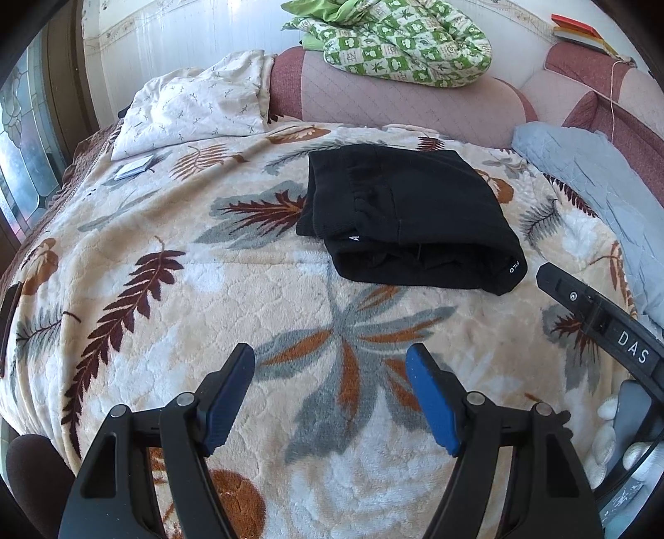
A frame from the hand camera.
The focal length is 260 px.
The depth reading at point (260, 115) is 17.8 inches.
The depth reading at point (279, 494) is 4.0 inches.
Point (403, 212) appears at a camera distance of 7.5 inches.
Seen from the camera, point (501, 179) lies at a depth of 14.5 inches.
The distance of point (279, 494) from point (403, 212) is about 8.4 inches.
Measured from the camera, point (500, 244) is 6.4 inches away.
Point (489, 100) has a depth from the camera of 17.4 inches.
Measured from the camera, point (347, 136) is 17.4 inches away.
